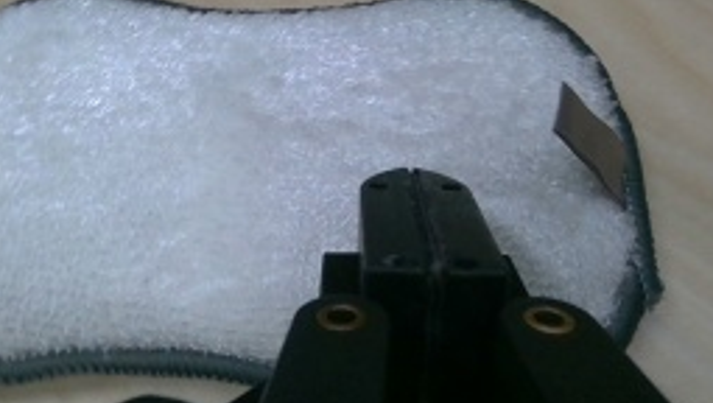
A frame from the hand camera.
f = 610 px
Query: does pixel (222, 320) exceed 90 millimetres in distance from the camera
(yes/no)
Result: yes
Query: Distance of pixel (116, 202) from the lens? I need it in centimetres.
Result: approx. 12.9 centimetres
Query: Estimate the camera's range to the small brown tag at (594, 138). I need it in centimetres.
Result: approx. 12.9 centimetres
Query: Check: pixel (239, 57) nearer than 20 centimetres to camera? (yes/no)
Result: yes
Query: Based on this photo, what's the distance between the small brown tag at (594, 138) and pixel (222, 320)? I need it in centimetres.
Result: approx. 8.5 centimetres
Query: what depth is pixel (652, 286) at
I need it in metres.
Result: approx. 0.124 metres
